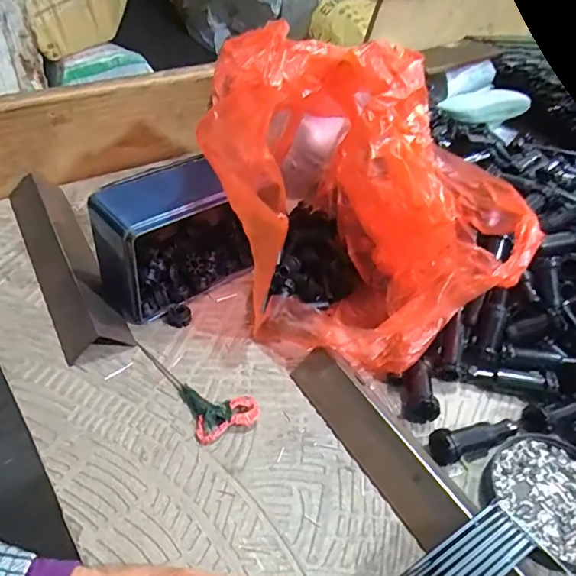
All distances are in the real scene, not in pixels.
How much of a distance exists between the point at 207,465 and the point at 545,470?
0.232 m

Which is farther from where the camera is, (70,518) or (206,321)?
(206,321)

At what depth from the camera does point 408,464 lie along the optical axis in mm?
326

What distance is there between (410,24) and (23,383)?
0.676 m

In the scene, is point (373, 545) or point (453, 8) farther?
point (453, 8)

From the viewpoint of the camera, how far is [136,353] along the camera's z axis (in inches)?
15.11

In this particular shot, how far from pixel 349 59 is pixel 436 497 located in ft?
1.070

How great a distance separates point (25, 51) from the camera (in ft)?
6.463

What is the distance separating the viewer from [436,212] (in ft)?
1.210

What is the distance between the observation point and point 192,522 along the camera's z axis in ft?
0.971

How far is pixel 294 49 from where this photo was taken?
0.384 meters

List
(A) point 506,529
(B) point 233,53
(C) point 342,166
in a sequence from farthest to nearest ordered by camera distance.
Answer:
(C) point 342,166 > (B) point 233,53 > (A) point 506,529

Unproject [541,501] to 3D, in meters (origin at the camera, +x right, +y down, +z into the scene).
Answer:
(0.168, 0.142, 0.327)

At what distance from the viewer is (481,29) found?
834mm

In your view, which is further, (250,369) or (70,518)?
(250,369)

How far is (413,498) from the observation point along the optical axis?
0.315m

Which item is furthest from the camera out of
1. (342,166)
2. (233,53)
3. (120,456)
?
(342,166)

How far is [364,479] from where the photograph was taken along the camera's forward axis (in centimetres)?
32.9

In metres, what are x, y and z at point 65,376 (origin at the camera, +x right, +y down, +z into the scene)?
(-0.164, 0.065, 0.363)

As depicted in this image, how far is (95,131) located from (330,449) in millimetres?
410

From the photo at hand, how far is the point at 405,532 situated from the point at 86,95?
48.5 cm

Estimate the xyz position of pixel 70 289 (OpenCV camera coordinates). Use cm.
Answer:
(-17.4, 0.2, 39.5)

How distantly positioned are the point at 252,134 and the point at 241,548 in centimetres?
25.6
